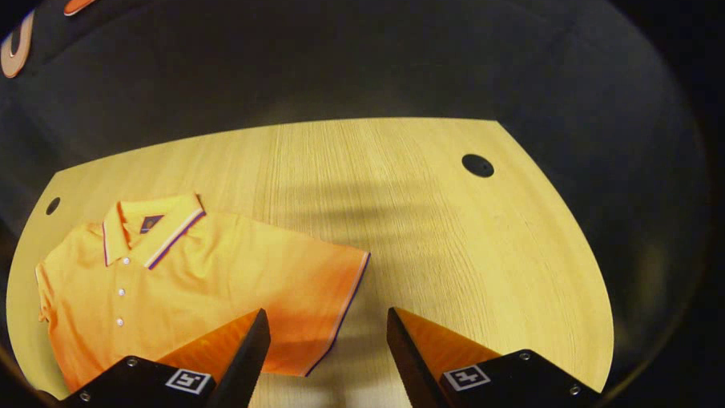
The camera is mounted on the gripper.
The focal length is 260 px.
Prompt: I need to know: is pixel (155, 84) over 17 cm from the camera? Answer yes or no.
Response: Yes.

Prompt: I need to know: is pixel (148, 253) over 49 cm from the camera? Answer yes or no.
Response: No.

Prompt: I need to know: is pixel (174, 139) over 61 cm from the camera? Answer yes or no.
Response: No.

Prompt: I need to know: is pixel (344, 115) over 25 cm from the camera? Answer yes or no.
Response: Yes.

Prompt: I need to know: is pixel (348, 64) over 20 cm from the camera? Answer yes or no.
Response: Yes.

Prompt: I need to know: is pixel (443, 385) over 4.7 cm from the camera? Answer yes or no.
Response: Yes.

